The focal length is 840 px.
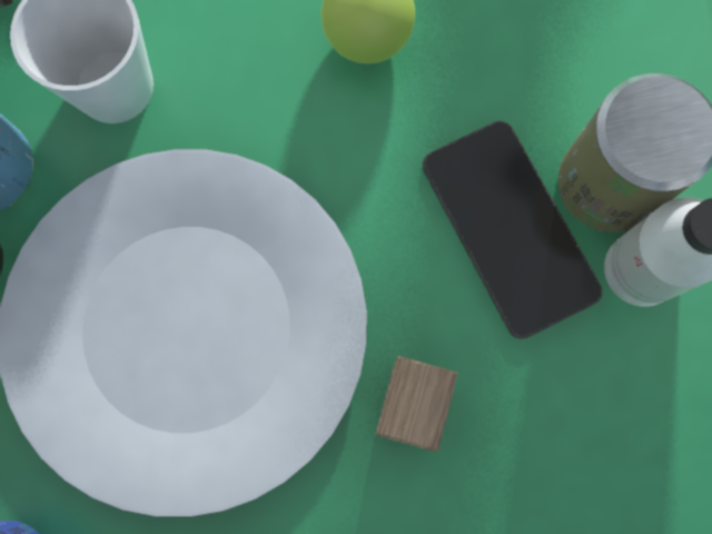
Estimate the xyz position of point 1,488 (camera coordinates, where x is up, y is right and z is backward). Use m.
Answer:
(-0.150, -0.239, -0.567)

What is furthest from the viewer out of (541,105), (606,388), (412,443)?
(541,105)

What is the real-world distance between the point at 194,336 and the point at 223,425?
0.212 feet

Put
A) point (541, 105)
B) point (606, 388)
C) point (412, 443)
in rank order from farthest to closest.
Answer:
point (541, 105) > point (606, 388) > point (412, 443)

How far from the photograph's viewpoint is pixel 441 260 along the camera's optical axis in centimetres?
59.5

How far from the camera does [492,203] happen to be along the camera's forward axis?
59.5cm

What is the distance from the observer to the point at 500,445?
0.569 metres

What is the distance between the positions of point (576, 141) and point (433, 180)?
0.336 ft

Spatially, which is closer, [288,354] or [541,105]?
[288,354]

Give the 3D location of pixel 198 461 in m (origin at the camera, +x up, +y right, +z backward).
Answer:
(-0.129, -0.105, -0.559)

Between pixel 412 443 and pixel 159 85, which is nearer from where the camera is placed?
pixel 412 443

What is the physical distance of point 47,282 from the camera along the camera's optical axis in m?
0.582

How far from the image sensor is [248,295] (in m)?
0.587

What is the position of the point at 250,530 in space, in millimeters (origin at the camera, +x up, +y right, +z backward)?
(-175, -70, -560)

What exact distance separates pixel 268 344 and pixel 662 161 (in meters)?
0.280

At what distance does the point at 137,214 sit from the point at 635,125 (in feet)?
1.110

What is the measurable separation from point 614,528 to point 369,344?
20.4 cm

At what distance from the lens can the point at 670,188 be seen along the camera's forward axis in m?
0.493

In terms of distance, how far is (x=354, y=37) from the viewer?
0.573 metres

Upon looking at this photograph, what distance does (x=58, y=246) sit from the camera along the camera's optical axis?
1.921 ft

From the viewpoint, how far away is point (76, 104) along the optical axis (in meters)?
0.567

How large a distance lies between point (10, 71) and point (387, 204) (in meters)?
0.299
